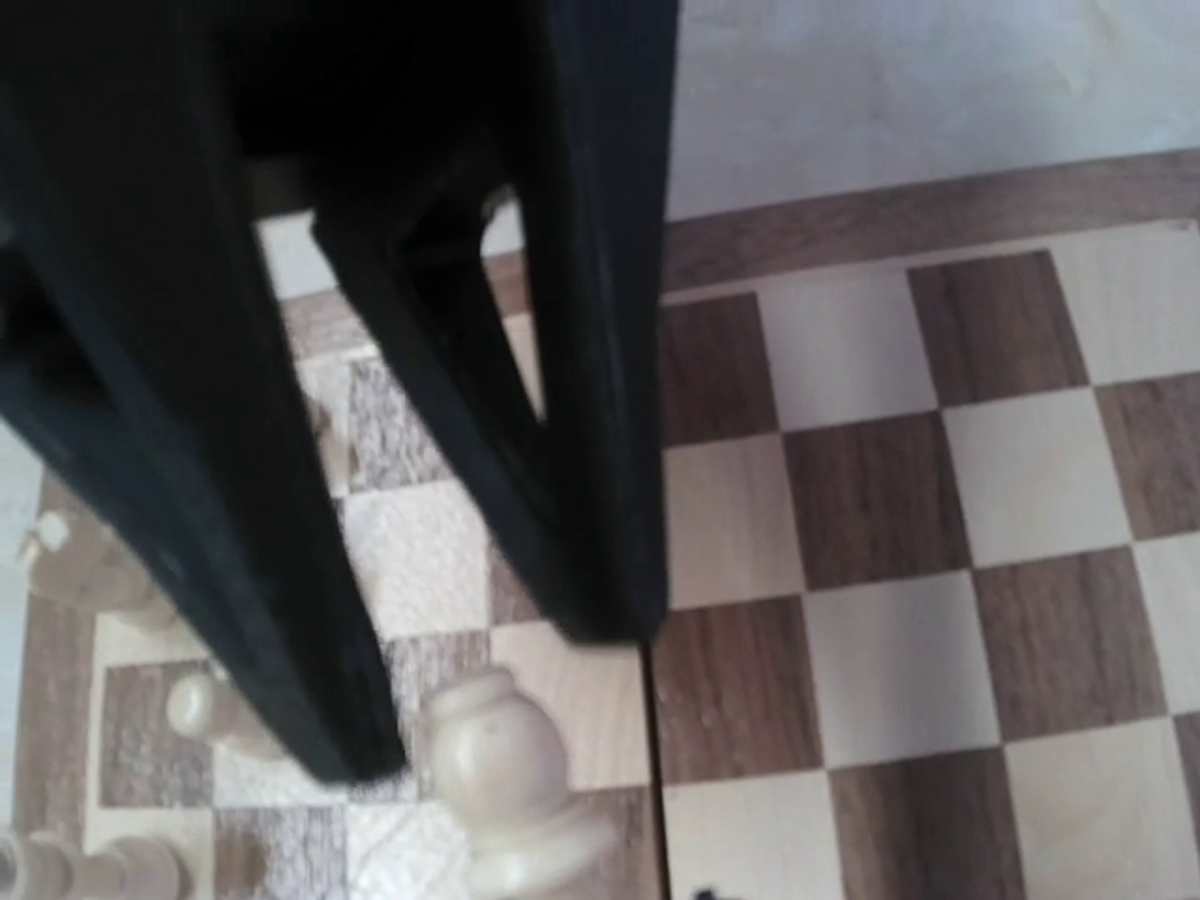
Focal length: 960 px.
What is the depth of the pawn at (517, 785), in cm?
8.5
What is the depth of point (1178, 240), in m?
0.173
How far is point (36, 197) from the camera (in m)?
0.058
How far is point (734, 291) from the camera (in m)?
0.189
